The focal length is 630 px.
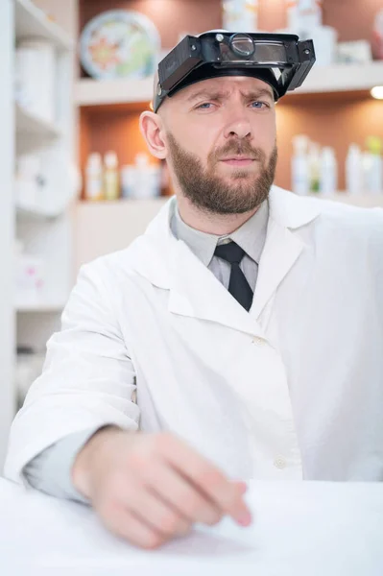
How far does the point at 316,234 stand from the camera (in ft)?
4.84

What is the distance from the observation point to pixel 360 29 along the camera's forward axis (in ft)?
11.4

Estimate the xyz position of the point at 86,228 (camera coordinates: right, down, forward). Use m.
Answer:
(-0.59, -0.33, 3.58)

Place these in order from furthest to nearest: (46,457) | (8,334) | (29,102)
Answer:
(29,102), (8,334), (46,457)

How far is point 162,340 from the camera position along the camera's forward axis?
1375 mm

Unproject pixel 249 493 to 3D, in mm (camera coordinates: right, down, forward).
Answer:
(69, 248, 763)

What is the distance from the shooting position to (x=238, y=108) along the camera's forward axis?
1310mm

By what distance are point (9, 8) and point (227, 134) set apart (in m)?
1.90

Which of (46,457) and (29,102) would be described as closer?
(46,457)

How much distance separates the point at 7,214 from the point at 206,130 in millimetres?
1615

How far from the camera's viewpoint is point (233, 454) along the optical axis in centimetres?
130

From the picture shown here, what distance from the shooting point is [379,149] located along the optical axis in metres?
3.37

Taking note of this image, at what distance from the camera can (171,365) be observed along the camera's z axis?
136 cm

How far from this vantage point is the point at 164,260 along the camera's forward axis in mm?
1453

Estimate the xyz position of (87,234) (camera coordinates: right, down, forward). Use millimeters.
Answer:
(-587, -301, 3580)

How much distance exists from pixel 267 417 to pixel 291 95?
2.56 metres

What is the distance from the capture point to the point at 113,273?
146cm

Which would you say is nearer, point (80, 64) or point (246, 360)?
point (246, 360)

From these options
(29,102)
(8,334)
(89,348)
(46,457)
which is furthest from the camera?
(29,102)

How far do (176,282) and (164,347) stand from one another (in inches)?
5.7

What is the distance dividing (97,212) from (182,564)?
122 inches

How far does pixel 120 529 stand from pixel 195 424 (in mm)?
700

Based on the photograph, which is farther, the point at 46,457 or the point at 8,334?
the point at 8,334
